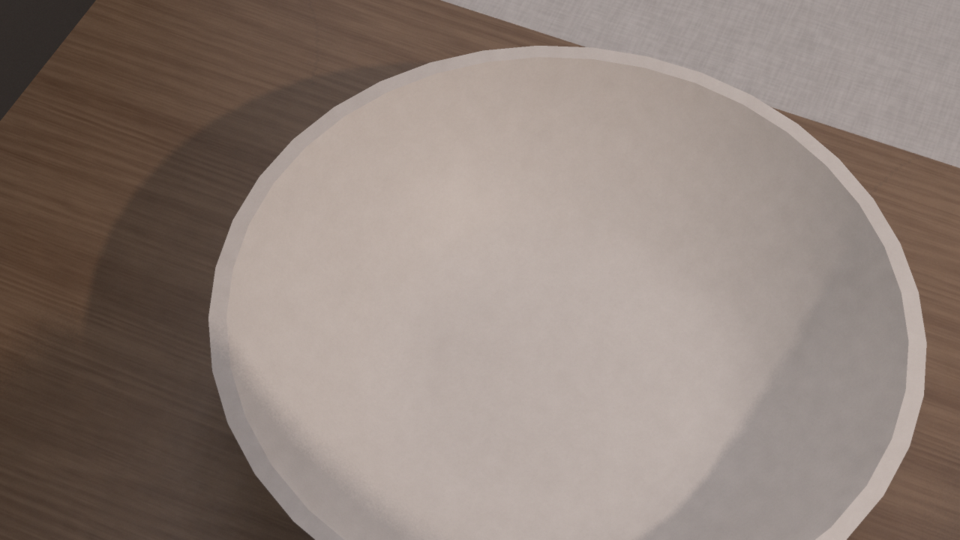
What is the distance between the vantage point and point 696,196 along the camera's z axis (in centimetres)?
32.9

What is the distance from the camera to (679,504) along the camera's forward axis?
30.2 centimetres

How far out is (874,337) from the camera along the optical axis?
0.299 meters

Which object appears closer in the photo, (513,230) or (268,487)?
(268,487)

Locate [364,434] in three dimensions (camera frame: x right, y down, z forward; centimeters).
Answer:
(-2.1, 2.9, 30.5)

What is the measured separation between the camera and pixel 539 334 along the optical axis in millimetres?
322

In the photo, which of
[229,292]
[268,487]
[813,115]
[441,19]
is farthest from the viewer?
[813,115]

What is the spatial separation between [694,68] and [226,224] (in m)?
1.324

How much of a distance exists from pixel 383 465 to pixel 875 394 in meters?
0.086

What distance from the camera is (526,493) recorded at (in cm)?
30.2

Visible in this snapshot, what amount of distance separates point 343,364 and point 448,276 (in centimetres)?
3.0

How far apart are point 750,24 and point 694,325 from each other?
54.35 inches

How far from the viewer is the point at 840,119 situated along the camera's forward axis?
1.595 metres

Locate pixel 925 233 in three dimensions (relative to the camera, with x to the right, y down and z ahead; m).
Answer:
(0.089, -0.007, 0.344)

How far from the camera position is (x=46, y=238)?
1.106ft

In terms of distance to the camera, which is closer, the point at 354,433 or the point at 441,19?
the point at 354,433

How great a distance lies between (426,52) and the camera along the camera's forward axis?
0.370 metres
